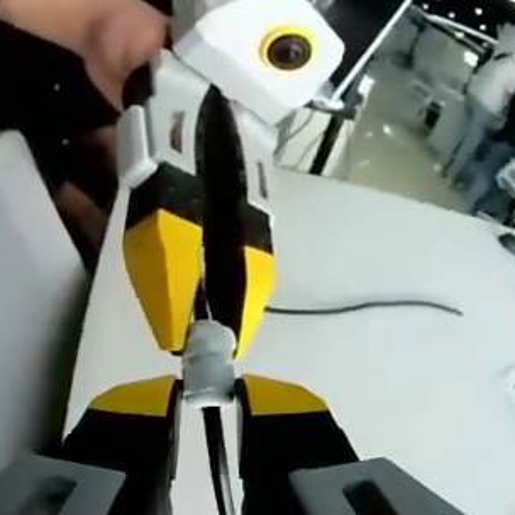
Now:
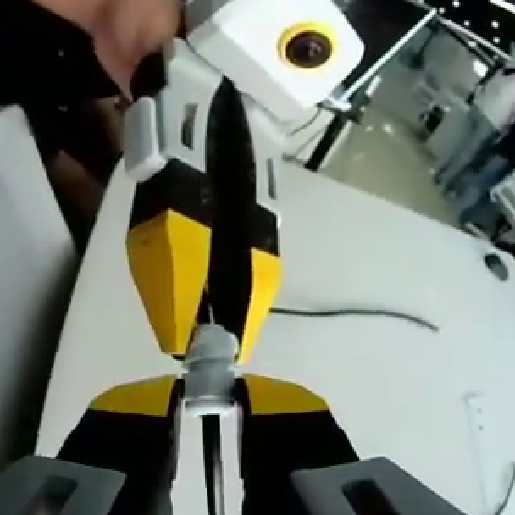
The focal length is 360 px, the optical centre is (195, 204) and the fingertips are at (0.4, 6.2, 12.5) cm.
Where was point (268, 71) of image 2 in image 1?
[252, 76]
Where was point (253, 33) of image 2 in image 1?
[235, 39]
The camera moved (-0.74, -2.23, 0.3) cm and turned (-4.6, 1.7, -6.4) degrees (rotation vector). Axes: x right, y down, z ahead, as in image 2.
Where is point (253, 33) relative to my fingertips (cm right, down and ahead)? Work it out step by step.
Same point in image 1: (235, 39)
Lens distortion: too large to triangulate
Depth by eye ~ 13.6 cm
Right of the camera ~ 2.4 cm
Down from the camera ~ -7.1 cm
From the fingertips = (right, down, depth) - fingertips = (2.4, -7.1, 13.6) - (0.4, 6.2, 12.5) = (2.0, -13.3, 1.1) cm
Is that point where the fingertips would close? no
